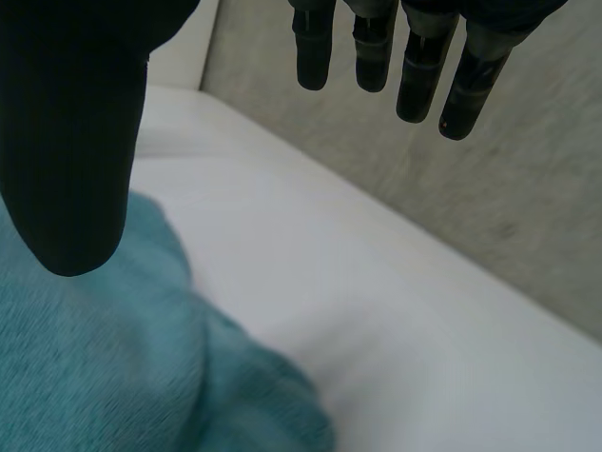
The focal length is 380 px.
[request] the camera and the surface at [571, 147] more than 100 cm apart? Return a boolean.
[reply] false
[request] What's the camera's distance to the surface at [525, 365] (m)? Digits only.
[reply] 0.421
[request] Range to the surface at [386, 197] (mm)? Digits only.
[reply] 689
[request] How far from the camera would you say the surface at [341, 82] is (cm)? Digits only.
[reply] 71.1
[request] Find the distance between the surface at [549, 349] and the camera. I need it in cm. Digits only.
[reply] 46.4
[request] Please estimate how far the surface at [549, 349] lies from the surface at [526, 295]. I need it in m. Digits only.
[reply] 0.121
